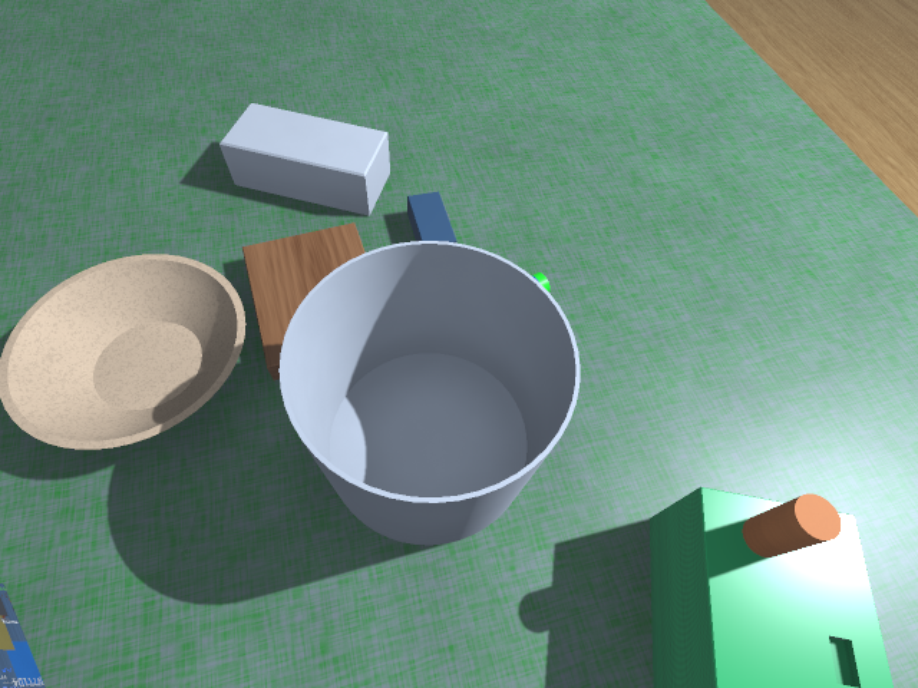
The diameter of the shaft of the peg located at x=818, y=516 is 2 centimeters.
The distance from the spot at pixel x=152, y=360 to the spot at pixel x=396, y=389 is 16 centimeters.
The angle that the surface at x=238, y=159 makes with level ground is 90°.
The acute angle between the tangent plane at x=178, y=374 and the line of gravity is 90°.
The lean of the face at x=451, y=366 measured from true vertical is 90°.
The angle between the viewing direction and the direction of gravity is 32°.
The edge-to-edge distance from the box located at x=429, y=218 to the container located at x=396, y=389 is 8 centimeters.
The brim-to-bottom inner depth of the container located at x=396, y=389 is 11 centimeters.
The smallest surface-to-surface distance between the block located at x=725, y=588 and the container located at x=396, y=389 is 8 centimeters.
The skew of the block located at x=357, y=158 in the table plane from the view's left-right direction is 14°.
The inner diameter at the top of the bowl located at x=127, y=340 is 13 centimeters.
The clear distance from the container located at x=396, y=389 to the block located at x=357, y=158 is 14 centimeters.
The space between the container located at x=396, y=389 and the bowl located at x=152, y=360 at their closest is 6 centimeters.
